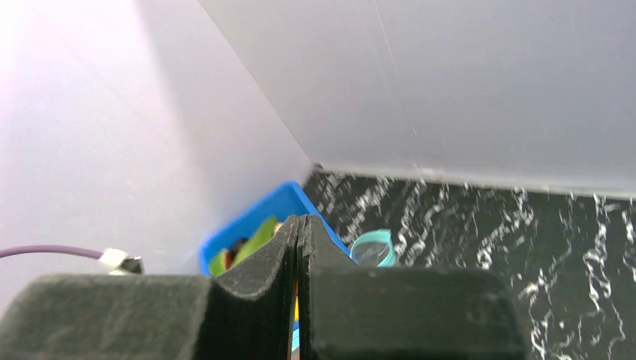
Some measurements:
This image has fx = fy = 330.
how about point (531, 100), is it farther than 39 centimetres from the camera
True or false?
true
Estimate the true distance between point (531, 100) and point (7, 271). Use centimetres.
96.4 centimetres
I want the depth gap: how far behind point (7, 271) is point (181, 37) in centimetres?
17.0 centimetres
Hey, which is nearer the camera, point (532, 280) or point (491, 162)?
point (532, 280)
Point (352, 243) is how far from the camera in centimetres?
77.3 centimetres
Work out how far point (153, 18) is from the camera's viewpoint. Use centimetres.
70.0 centimetres
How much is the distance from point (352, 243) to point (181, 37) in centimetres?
62.5 centimetres
